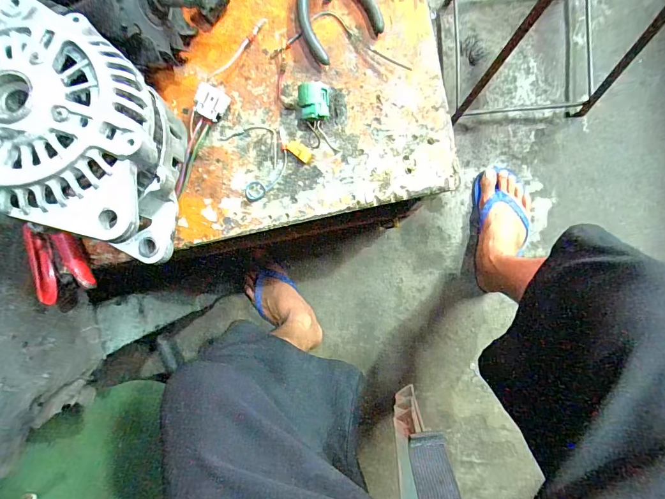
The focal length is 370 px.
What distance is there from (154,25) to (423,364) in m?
0.766

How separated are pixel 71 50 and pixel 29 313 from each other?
287mm

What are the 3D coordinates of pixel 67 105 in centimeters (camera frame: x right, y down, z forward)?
(-16.4, -8.9, 22.6)

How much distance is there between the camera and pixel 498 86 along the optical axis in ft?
2.521

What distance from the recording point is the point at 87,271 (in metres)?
0.366

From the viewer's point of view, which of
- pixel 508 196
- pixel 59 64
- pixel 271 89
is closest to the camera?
pixel 59 64

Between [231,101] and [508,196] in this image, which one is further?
[508,196]

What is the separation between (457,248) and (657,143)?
1.466 feet

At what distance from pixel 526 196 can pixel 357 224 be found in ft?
1.163

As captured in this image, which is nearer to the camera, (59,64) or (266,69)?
(59,64)

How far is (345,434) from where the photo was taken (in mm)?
440

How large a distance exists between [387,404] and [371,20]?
758 millimetres

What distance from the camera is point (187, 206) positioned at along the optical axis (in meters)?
0.354

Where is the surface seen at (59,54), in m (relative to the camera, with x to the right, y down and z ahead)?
(-0.175, -0.125, 0.233)

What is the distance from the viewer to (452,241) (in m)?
0.793

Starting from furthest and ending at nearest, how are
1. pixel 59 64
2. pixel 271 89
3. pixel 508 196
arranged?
pixel 508 196 → pixel 271 89 → pixel 59 64

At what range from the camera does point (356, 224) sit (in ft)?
2.672

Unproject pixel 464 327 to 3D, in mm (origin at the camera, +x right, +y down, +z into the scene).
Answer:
(288, 171, 798)

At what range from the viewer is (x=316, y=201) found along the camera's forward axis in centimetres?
33.4

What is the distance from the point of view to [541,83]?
2.479 feet

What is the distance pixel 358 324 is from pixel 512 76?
0.624 meters

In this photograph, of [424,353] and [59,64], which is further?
[424,353]

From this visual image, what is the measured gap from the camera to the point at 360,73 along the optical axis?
32.3cm
